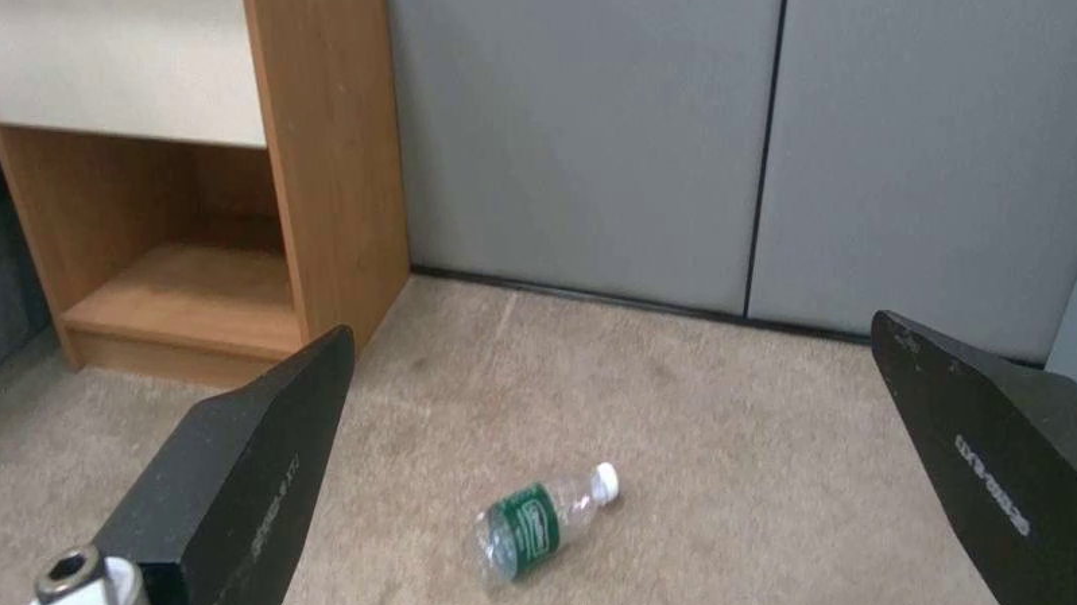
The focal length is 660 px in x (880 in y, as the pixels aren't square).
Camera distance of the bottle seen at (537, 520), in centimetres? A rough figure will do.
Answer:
Roughly 66 cm
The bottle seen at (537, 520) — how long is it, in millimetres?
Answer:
Roughly 174 mm
